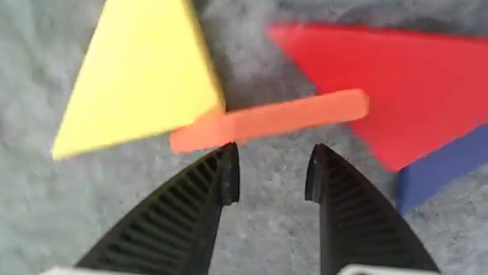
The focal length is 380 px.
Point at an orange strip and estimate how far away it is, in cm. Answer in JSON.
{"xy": [269, 120], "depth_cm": 13.4}
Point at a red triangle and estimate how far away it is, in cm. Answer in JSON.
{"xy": [405, 83], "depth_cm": 12.8}
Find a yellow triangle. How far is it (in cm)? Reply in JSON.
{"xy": [138, 62], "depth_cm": 12.8}
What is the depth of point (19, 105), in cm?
14.6
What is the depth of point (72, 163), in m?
0.156
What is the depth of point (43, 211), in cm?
16.9
